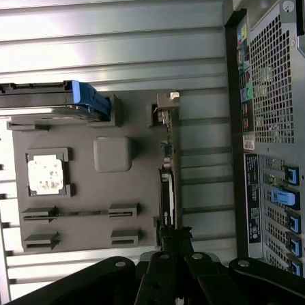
measured distance the tray near (141, 194) to the gpu near (169, 166): 88 millimetres
shallower of the spot at pixel (82, 186) and the gpu near (169, 166): The gpu near (169, 166)
the spot at pixel (25, 236) range from camera: 361 millimetres
distance from camera to the tray near (141, 194): 359 millimetres
the spot at pixel (230, 88) camera depth: 338 millimetres
the spot at pixel (41, 281) z distance from camera: 377 millimetres
the spot at pixel (159, 222) observed depth: 345 millimetres
